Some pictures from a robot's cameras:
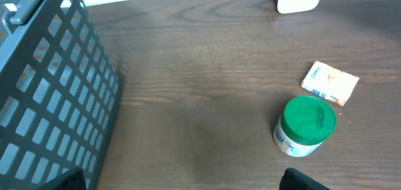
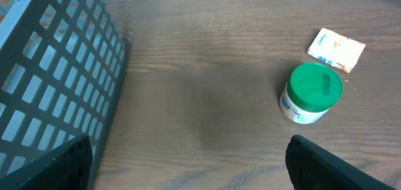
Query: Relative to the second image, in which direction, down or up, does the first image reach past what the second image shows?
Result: up
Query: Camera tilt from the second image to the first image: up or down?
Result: up
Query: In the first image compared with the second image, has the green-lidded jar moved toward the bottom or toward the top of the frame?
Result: toward the bottom
